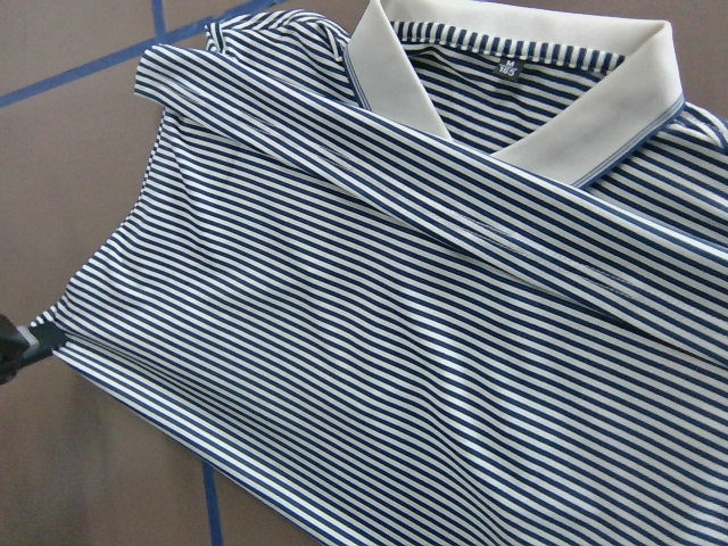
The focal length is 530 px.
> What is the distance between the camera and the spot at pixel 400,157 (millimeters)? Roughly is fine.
311
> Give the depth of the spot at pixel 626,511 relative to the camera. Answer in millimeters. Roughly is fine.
274
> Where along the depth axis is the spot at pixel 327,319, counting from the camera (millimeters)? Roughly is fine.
346
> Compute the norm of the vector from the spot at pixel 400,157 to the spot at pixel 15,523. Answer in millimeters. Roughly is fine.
465
